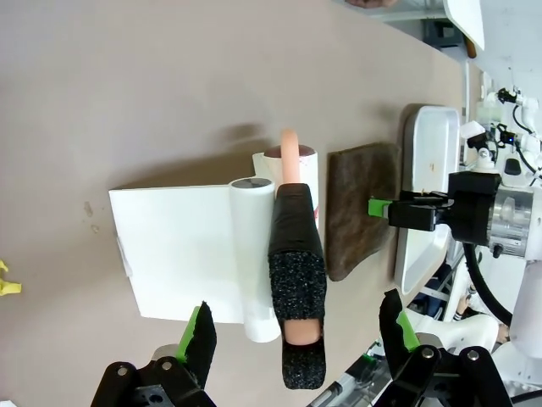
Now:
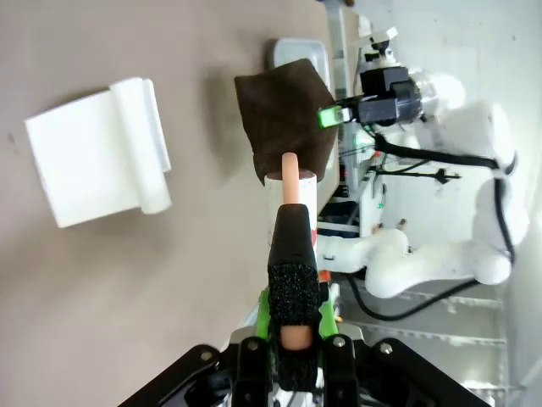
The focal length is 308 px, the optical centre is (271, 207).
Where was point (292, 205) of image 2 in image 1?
moved
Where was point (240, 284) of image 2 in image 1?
hidden
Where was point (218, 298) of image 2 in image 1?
hidden
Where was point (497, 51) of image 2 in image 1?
out of view
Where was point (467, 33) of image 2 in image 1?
out of view
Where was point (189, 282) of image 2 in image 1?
[273, 369]
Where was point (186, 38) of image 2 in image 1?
[324, 99]
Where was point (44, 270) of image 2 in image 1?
[114, 353]
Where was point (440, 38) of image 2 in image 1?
out of view
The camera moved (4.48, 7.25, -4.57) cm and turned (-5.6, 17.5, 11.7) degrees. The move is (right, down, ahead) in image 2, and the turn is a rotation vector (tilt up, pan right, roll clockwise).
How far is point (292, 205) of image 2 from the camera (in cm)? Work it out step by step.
Match in image 1: it moved, so can't triangulate
Depth by eye: about 17.0 cm
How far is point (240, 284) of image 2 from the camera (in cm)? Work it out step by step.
Match in image 1: hidden, so can't triangulate
Depth by eye: about 52.8 cm
